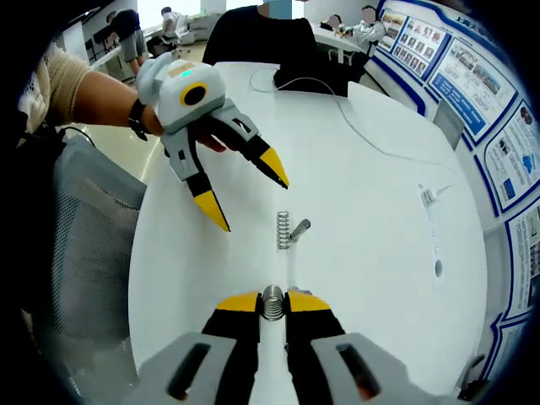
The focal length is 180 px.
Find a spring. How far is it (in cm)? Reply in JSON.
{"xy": [283, 240], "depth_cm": 23.9}
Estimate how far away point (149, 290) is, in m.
0.185
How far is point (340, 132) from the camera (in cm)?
35.6
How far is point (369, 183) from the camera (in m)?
0.307
